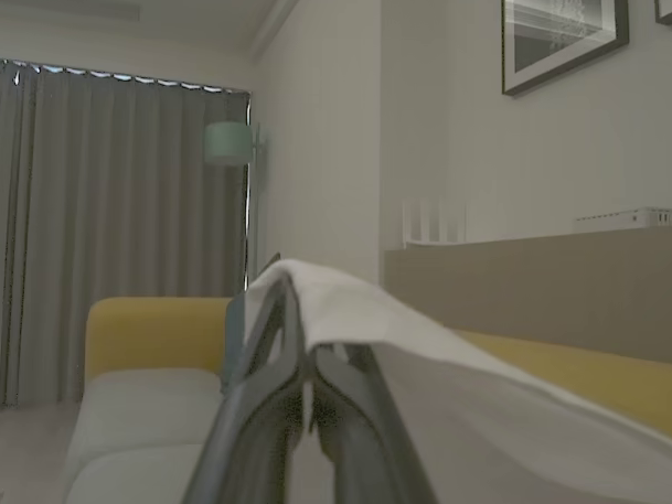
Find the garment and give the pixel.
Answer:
[500,422]

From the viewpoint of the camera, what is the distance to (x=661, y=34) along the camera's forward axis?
47.45 inches

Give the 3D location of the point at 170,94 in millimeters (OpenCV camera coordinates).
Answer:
(-1096, -1048, 3505)

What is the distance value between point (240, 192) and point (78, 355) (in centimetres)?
145.2

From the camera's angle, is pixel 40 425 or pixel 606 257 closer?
pixel 606 257

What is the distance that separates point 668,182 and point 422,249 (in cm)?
64.5

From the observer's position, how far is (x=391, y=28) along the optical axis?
6.177 ft

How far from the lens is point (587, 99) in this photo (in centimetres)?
139.6

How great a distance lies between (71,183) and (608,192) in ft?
9.799

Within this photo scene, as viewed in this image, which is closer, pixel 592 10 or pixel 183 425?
pixel 592 10

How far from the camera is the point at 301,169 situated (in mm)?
2614

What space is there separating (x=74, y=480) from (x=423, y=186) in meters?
1.362

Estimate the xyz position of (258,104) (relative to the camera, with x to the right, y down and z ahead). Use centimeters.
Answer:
(-50.6, -97.0, 350.4)

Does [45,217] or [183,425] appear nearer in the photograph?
[183,425]

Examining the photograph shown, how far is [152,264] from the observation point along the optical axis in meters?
3.388

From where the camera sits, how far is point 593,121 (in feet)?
4.508

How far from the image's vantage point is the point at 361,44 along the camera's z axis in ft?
6.608

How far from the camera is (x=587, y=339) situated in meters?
1.053
